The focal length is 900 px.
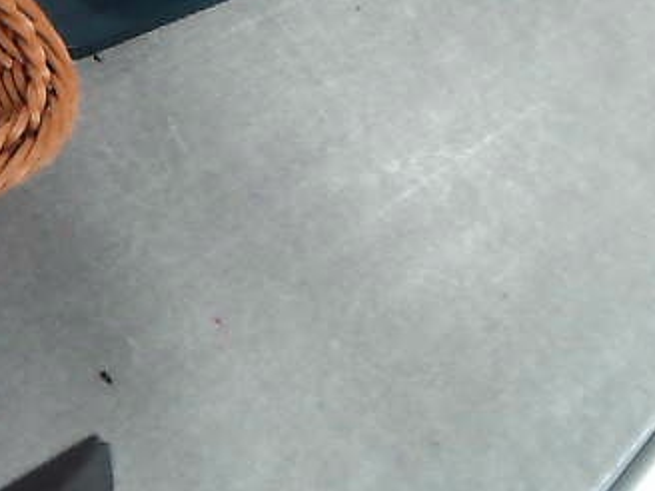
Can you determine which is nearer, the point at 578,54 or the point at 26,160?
the point at 26,160

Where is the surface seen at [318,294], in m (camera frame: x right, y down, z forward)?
(-0.003, 0.019, 0.350)

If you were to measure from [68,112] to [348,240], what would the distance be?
127 millimetres

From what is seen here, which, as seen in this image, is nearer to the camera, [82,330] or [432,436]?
[82,330]

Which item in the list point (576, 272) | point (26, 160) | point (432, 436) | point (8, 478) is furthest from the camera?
point (576, 272)

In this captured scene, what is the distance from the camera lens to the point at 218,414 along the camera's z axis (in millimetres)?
321

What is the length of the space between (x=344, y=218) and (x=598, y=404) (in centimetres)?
13.5

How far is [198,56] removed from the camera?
1.208ft

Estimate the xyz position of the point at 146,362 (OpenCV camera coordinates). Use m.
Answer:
(-0.062, 0.040, 0.319)

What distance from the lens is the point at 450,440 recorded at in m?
0.35

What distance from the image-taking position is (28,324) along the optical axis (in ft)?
1.01

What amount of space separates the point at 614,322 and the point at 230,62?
20.1 cm

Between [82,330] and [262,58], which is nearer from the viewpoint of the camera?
[82,330]

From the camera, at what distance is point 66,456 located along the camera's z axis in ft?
0.38

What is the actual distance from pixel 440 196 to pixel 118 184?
0.13 metres

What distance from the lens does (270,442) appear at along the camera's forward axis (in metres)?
0.32

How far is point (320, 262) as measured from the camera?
355 millimetres

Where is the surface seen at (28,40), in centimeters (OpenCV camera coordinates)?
(-8.7, -6.0, 27.5)

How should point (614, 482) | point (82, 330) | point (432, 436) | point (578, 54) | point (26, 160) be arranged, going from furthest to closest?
1. point (578, 54)
2. point (614, 482)
3. point (432, 436)
4. point (82, 330)
5. point (26, 160)

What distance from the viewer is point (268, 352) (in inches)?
13.21

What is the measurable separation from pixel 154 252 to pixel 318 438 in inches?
3.52

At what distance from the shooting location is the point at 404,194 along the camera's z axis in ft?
1.25
